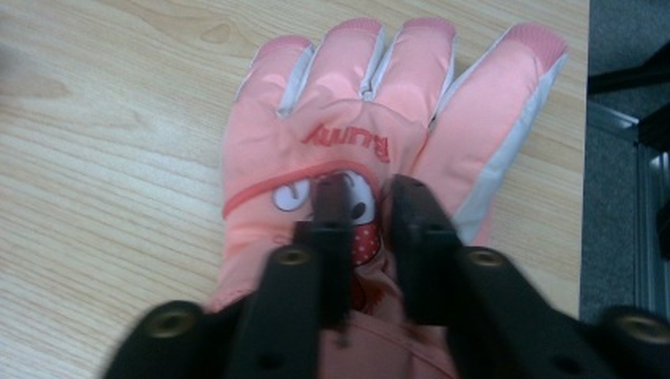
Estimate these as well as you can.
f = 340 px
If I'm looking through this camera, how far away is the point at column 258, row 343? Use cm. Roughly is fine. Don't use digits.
five centimetres
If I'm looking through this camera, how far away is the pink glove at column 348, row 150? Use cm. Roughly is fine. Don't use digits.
ten centimetres
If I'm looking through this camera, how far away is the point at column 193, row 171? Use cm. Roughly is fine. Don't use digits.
fourteen centimetres
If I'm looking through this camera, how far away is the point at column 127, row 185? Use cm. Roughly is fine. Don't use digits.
thirteen centimetres
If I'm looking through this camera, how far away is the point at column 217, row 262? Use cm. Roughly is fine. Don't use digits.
twelve centimetres
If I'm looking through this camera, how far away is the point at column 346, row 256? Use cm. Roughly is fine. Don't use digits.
eight centimetres
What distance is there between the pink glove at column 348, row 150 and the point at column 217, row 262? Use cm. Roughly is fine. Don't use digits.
six centimetres
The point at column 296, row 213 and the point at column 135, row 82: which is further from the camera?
the point at column 135, row 82
